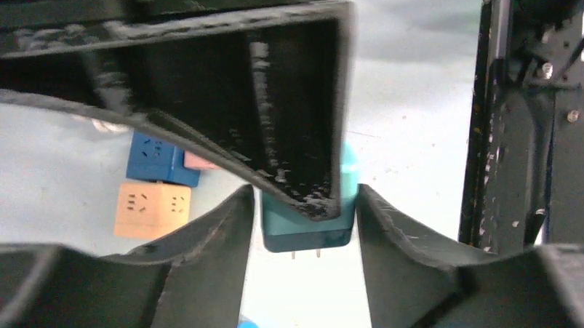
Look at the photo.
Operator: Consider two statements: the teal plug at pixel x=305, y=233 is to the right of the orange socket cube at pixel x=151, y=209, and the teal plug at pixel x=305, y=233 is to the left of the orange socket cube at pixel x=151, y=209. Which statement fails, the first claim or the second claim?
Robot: the second claim
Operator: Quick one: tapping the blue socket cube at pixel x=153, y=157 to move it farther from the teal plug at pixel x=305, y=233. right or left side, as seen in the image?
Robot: right
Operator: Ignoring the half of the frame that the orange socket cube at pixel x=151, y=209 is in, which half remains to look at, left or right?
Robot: right
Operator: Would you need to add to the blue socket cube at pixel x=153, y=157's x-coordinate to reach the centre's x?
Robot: yes
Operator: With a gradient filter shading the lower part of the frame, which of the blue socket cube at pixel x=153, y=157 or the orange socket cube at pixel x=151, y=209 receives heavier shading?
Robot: the orange socket cube
